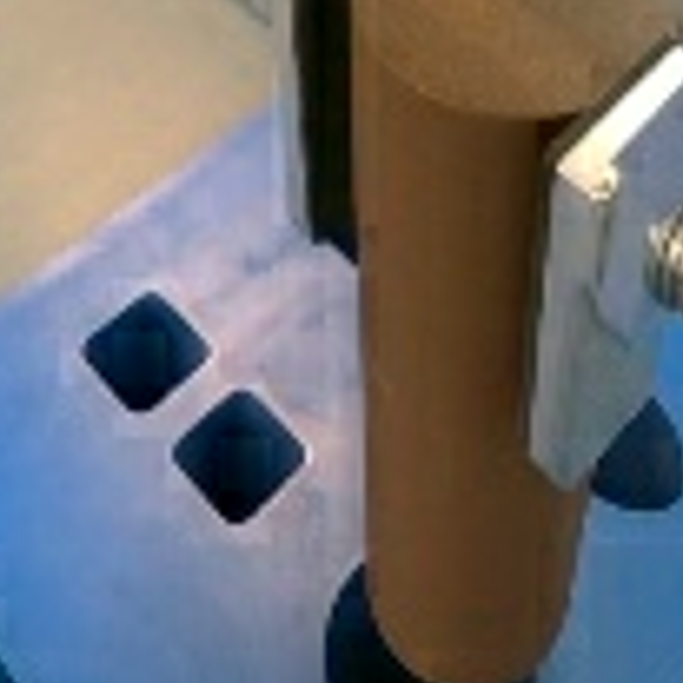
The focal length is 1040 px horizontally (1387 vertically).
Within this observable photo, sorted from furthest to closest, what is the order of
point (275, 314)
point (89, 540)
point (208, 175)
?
point (208, 175) > point (275, 314) > point (89, 540)

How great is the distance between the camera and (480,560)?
0.515 ft

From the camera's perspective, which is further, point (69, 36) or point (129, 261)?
point (69, 36)

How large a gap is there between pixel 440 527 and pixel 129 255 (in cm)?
13.5

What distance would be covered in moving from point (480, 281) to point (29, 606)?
124mm

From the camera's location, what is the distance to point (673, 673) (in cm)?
20.9

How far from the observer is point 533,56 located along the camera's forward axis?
0.388 feet

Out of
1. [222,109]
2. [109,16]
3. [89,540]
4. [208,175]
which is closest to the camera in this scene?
[89,540]

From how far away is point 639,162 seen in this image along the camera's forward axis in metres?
0.104

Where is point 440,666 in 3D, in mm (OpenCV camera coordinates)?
(17, 42, 175)

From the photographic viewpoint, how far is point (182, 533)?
8.71 inches

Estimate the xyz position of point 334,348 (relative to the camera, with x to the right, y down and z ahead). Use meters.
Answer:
(-0.001, 0.002, 0.253)

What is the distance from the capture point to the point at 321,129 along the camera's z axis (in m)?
0.143

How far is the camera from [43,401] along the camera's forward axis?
0.239m

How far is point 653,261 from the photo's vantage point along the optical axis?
0.110m

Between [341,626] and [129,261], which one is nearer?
[341,626]

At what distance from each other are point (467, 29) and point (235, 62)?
281mm

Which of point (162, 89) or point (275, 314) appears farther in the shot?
point (162, 89)

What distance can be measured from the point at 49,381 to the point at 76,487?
2.5 centimetres

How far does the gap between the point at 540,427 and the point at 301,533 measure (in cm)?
10.6

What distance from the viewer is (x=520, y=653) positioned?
0.174 meters

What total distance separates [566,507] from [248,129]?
6.35 inches

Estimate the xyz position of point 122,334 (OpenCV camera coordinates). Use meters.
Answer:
(-0.053, -0.001, 0.258)
